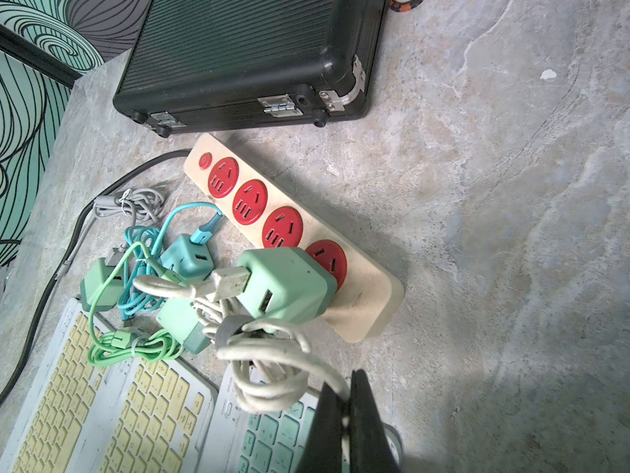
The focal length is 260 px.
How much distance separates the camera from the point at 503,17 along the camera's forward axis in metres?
0.19

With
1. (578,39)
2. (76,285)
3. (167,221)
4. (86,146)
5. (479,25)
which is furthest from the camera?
(86,146)

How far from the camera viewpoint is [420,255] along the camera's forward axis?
178 millimetres

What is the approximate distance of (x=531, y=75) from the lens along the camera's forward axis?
6.59 inches

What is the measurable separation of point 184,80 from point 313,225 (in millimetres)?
191

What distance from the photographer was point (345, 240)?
0.589ft

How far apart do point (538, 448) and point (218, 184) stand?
0.916ft

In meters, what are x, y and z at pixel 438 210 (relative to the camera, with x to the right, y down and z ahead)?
(0.087, -0.017, 0.179)

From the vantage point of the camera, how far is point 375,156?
214mm

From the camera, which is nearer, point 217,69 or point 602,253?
point 602,253

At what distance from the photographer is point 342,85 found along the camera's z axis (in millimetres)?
188

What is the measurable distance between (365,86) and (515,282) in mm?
167

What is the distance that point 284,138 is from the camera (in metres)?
0.27

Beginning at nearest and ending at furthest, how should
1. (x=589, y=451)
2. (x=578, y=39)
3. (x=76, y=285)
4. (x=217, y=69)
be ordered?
(x=589, y=451), (x=578, y=39), (x=217, y=69), (x=76, y=285)

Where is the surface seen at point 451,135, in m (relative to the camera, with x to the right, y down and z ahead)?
(0.101, -0.069, 0.186)

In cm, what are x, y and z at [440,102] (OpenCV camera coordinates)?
(9.8, -9.7, 19.6)

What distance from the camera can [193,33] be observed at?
0.909 ft

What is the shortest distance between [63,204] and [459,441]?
62.8cm

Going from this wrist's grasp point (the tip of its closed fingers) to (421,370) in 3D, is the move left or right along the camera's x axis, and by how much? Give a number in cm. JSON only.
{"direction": "right", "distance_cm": 5.7}

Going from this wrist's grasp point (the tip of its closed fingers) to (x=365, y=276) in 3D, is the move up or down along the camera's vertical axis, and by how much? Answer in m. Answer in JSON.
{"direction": "up", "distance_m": 0.027}

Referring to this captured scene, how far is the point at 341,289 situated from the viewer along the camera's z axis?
0.553 ft

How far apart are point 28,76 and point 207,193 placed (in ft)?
2.13

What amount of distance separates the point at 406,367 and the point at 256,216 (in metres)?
0.15

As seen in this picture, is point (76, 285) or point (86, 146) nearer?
point (76, 285)

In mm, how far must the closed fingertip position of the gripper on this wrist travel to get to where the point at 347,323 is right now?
68

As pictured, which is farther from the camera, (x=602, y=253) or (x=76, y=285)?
(x=76, y=285)

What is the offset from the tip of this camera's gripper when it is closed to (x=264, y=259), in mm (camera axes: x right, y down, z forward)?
(-36, -38, 48)
